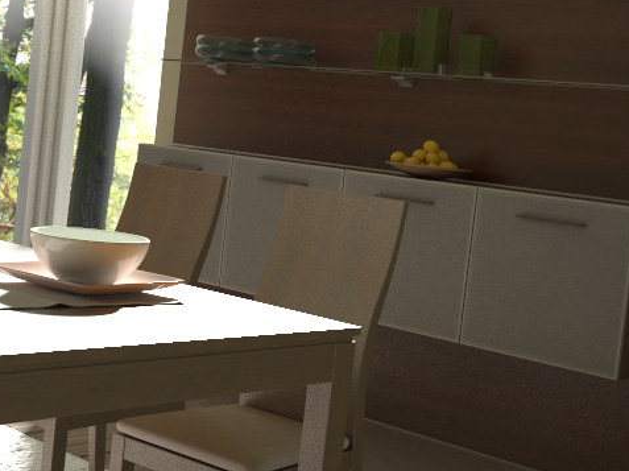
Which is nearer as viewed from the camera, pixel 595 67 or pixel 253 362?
pixel 253 362

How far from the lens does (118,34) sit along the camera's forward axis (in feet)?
20.5

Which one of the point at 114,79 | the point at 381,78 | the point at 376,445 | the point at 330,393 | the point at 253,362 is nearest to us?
the point at 253,362

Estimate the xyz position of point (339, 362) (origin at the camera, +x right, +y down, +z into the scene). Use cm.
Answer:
(5, 24, 221)

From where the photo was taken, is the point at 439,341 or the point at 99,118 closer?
the point at 439,341

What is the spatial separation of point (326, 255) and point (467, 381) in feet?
6.40

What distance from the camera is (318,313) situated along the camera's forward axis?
2.76 meters

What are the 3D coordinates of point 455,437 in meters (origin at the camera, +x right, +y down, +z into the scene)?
(0.56, 0.80, 4.63)

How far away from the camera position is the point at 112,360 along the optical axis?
179 centimetres

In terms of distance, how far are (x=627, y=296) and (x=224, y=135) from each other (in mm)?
2308

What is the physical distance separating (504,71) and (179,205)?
5.99 feet

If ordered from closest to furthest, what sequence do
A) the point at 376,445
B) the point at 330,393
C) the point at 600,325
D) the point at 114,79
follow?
the point at 330,393 < the point at 600,325 < the point at 376,445 < the point at 114,79

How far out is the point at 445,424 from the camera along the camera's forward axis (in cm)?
467

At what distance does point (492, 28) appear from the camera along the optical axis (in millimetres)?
4542

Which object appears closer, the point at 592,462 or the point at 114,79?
the point at 592,462

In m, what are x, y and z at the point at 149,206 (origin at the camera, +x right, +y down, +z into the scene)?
(-0.46, -0.08, 3.23)

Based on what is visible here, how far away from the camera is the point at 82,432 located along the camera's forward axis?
166 inches

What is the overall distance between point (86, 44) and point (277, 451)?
14.4 ft

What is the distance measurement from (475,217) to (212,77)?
1.85 meters

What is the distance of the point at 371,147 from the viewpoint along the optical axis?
194 inches

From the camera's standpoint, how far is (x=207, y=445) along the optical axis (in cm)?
246

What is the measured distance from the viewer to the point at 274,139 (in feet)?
17.3

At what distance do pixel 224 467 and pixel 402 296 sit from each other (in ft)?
6.77
